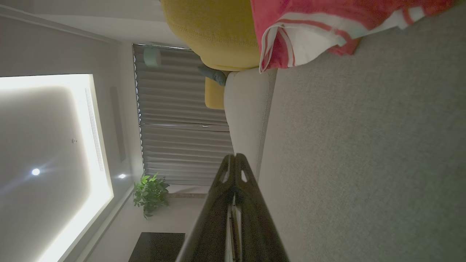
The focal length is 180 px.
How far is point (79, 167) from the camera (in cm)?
268.4
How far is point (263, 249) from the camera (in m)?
0.05
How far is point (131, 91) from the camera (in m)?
3.51
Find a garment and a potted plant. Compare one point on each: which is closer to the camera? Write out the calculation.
Garment: pixel (309, 25), depth ≈ 14.0 cm
Potted plant: pixel (150, 193), depth ≈ 340.8 cm
Compare the depths: 14.0 < 340.8
Closer: garment
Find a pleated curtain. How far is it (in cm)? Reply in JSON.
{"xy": [182, 120], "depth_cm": 382.2}
